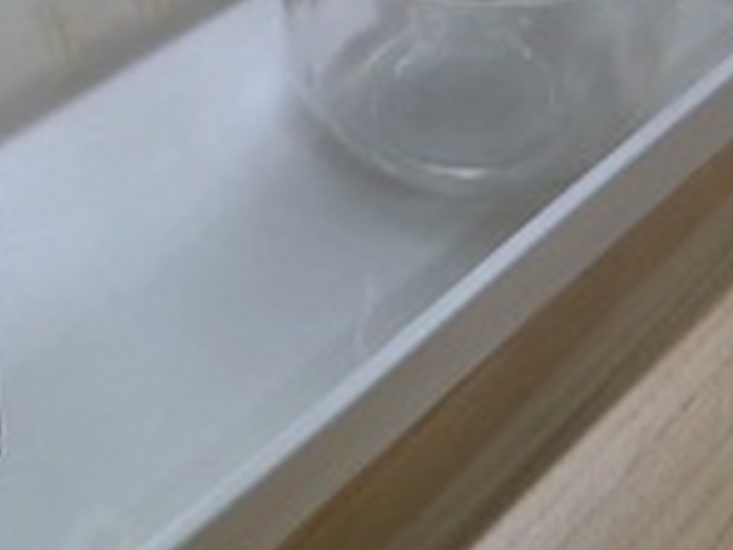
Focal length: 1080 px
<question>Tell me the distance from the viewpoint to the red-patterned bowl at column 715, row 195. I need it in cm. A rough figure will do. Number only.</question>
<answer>no red-patterned bowl in view</answer>
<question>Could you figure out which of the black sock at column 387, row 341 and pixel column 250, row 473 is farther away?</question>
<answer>no black sock in view</answer>
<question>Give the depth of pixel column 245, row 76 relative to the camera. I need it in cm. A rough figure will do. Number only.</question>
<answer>26</answer>
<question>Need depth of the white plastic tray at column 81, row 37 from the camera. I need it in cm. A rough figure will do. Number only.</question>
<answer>25</answer>
